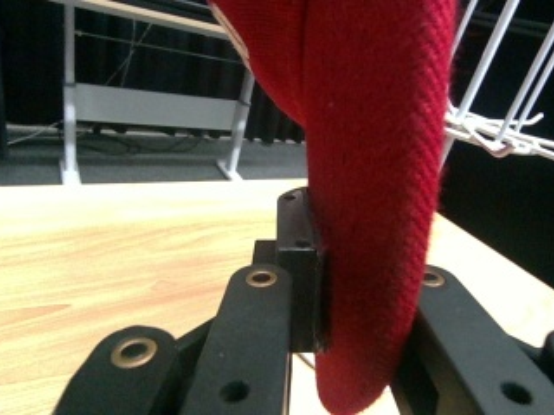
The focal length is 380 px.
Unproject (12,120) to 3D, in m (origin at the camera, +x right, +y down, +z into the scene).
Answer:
(-1.188, -0.394, 1.713)

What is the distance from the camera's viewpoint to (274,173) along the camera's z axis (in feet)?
6.80

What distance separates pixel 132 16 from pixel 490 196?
1.18 meters

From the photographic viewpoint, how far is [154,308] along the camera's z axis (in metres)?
0.31

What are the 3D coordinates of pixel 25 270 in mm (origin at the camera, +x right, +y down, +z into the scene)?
(-205, 51, 309)

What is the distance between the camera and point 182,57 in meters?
1.74

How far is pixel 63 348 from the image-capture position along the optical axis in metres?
0.26

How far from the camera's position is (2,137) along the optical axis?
132.2 cm

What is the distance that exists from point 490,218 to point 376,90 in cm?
134.0

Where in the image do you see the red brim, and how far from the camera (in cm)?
(374,199), 6.2 cm

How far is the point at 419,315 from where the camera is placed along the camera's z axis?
2.57 inches

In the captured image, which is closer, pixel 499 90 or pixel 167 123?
pixel 499 90

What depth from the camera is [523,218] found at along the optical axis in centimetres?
112.6

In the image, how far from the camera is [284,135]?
2439 mm

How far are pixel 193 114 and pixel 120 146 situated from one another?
0.48 meters

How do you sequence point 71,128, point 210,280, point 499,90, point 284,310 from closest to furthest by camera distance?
point 284,310, point 210,280, point 499,90, point 71,128

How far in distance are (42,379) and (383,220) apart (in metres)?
0.26

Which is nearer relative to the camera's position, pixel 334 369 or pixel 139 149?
pixel 334 369
